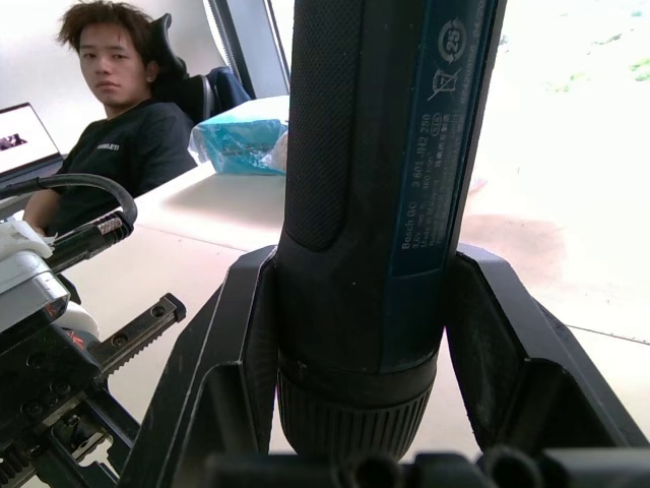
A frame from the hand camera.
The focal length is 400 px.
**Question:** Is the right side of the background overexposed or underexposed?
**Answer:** Overexposed

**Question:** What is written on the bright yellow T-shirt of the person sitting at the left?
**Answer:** The T-shirt is black, not yellow.

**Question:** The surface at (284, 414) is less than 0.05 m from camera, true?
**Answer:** No.

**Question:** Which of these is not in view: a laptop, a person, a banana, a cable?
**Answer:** Banana

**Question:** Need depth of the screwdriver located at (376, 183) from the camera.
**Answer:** Approximately 0.063 m.

